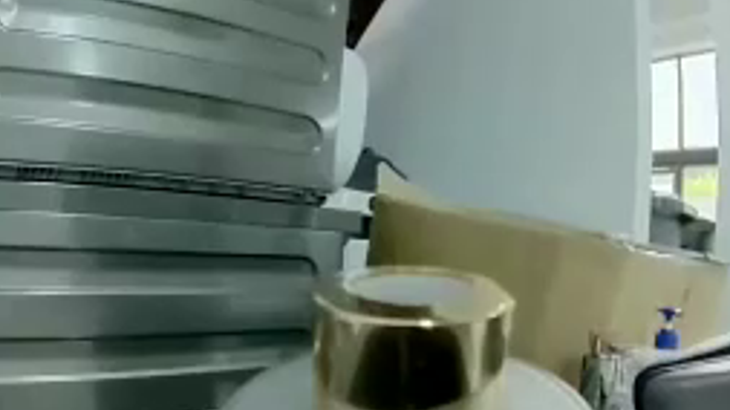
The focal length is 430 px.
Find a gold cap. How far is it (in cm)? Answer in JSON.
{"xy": [411, 342], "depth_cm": 6.0}
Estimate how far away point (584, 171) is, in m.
1.087
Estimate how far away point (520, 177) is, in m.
1.249
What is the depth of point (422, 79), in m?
1.593
